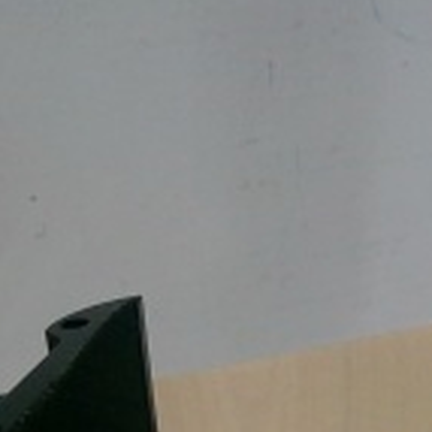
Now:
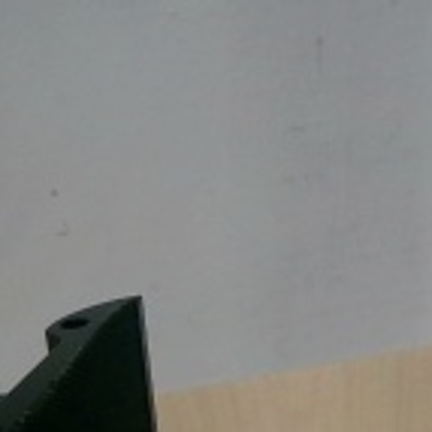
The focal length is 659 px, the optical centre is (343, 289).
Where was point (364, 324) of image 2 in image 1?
[314, 317]
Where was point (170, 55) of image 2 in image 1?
[139, 77]
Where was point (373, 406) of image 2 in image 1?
[324, 395]
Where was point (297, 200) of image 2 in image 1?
[253, 205]
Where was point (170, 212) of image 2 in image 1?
[139, 216]
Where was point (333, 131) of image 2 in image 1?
[284, 143]
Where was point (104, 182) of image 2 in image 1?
[79, 189]
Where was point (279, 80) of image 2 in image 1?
[235, 98]
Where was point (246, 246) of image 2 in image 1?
[207, 246]
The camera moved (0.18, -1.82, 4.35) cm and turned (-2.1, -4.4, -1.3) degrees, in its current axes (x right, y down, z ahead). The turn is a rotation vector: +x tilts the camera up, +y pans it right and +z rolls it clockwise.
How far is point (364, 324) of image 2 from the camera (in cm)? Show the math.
Match in image 1: (314, 317)
Lens distortion: small
Corrected for the turn = (314, 317) rotated by (2.1, 4.4, 1.3) degrees = (364, 293)
Disparity in y = 293 - 324 = -31 px
Pixels from centre = 293 - 289 = 4 px
Depth = (focal length * move down - pixels from centre * move ahead) / disparity = (659 * (-1.82) - 4 * 4.35) / (-31) = (-1199.38 - 17.4) / (-31) = -1216.78 / (-31) = 39.3 cm
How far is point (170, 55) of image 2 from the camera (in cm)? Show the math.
Match in image 1: (139, 77)
Lens distortion: small
Corrected for the turn = (139, 77) rotated by (2.1, 4.4, 1.3) degrees = (196, 51)
Disparity in x = 196 - 170 = 26 px
Pixels from centre = 196 - 343 = -147 px
Depth = (focal length * move right - pixels from centre * move ahead) / disparity = (659 * 0.18 - (-147) * 4.35) / 26 = (118.62 - (-639.45)) / 26 = 758.07 / 26 = 29.2 cm
